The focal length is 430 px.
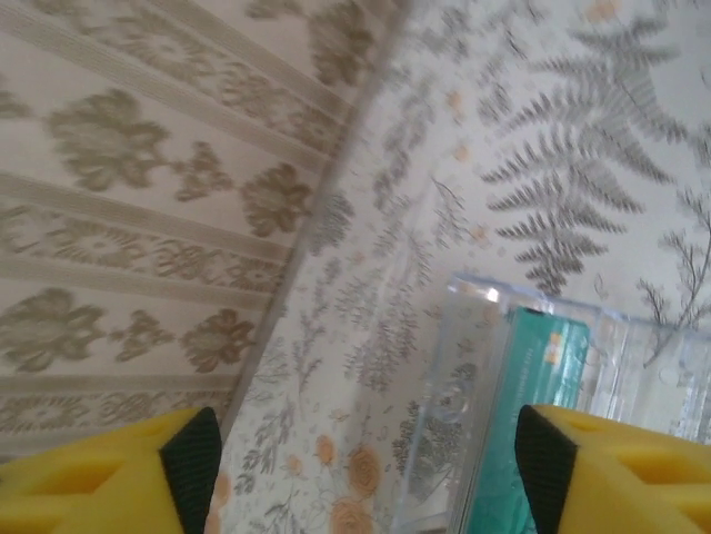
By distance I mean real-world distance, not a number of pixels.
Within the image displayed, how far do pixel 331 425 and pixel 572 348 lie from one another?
0.208m

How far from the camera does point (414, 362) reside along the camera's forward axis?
286 mm

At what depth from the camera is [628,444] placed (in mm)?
71

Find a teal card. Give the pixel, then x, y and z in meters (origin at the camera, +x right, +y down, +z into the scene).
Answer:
(513, 389), at (0.054, 0.042, 0.150)

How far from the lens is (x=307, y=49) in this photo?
1.115ft

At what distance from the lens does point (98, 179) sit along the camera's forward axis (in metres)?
0.286

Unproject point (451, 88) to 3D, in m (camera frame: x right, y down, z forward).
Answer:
(0.065, -0.126, 0.304)

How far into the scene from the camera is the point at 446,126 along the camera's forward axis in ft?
0.989

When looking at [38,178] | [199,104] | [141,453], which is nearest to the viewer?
[141,453]

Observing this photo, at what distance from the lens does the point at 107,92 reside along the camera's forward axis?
269 mm

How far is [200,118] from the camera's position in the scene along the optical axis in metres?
0.311

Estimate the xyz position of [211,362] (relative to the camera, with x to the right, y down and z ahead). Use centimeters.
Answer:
(-14.0, 8.9, 40.9)

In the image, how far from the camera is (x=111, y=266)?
31.5 cm

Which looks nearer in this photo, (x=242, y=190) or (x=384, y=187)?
(x=384, y=187)

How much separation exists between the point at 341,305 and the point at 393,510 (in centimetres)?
14.5

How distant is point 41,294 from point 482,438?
0.301m

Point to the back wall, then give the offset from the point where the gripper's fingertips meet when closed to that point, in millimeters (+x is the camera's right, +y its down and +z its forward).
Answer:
(133,167), offset (-158, -104, 203)

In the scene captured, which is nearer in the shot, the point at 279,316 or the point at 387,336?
the point at 387,336
